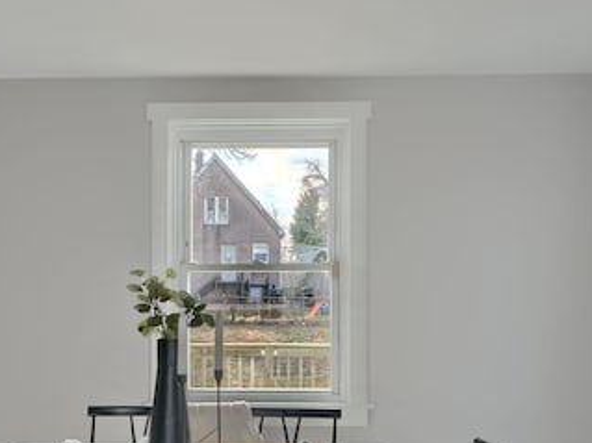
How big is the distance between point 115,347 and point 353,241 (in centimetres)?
139

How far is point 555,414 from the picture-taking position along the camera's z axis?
142 inches

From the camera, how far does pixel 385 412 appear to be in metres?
3.57

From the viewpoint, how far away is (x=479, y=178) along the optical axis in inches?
146

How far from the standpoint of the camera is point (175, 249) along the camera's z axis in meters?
3.74

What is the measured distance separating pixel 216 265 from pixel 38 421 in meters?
1.27

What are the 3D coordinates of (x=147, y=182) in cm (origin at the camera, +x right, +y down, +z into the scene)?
(-80, -20, 370)

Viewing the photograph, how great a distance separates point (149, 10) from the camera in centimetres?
284

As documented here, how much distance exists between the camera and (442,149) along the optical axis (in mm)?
3724

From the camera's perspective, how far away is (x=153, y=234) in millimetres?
3657

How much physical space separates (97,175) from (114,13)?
108 cm

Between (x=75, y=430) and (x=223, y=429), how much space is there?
107 centimetres

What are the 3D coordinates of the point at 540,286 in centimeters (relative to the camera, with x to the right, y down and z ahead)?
(130, 35, 366)

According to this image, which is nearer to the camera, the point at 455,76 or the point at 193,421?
the point at 193,421

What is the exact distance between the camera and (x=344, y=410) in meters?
3.55

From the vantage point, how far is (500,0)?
281 centimetres

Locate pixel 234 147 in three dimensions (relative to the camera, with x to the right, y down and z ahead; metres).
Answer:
(-0.34, -0.40, 3.83)

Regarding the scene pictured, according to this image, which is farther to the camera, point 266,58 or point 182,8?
point 266,58

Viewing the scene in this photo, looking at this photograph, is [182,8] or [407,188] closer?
[182,8]

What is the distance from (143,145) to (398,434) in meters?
2.06

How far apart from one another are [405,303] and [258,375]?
0.89 meters
